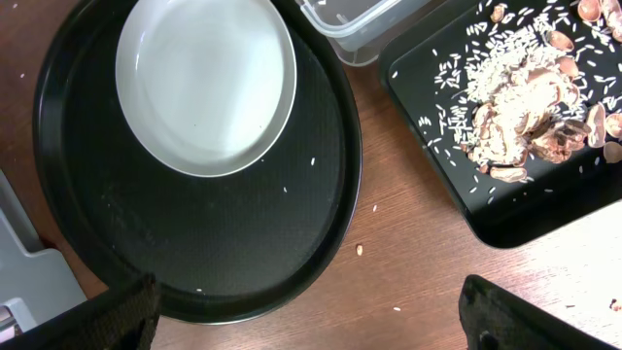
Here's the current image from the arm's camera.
The shallower black rectangular tray located at [512, 212] appears at a camera distance of 26.9 cm.
Relative to the gripper, the round black tray located at [234, 236] is on the left.
Centering the claw on the white plate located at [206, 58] means moving it 10.1 cm left and 4.6 cm up.
For the fingertips to be even with the white plate, the arm must advance 25.3 cm.
